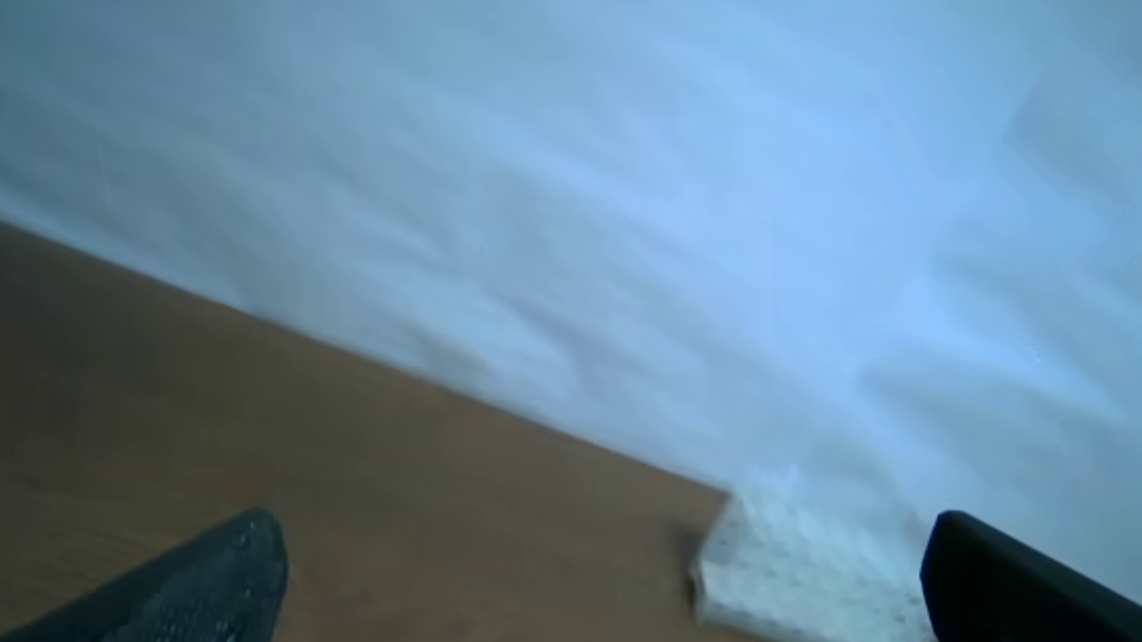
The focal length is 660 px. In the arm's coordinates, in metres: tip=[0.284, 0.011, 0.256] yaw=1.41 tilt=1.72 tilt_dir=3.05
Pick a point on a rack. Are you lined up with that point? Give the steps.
Rack: pixel (812, 578)
Going straight down, the gripper lands: below the image
Error right in the image ≈ 0.226 m
Error up in the image ≈ 0.327 m
Image right, in the arm's axes = (cos(yaw), sin(yaw)) = (cos(1.41), sin(1.41)) = (0.160, 0.987)
Image up, in the arm's axes = (-sin(yaw), cos(yaw)) = (-0.987, 0.160)
Move = error right · image right + error up · image up = 0.226 · (0.160, 0.987) + 0.327 · (-0.987, 0.160) = (-0.287, 0.275) m
New position = tip + move = (0.284, 0.011) + (-0.287, 0.275) = (-0.003, 0.286) m
Length of the move = √((-0.287)² + 0.275²) = 0.397 m
Lined up (within 0.02 m)? 0.397 ≥ 0.02, so no
